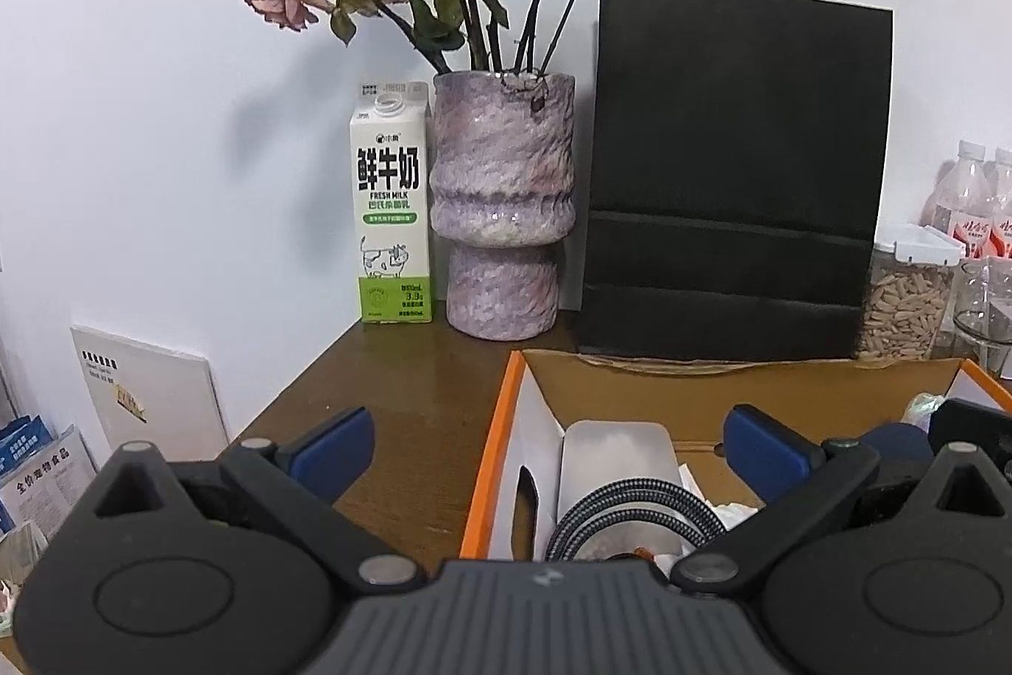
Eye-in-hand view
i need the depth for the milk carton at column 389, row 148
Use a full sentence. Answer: Relative to the camera, the milk carton at column 389, row 148 sits at a depth of 485 mm.
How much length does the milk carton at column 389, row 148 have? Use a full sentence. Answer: The longest side of the milk carton at column 389, row 148 is approximately 235 mm.
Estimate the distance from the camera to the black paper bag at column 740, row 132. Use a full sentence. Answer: The black paper bag at column 740, row 132 lies at roughly 423 mm from the camera.
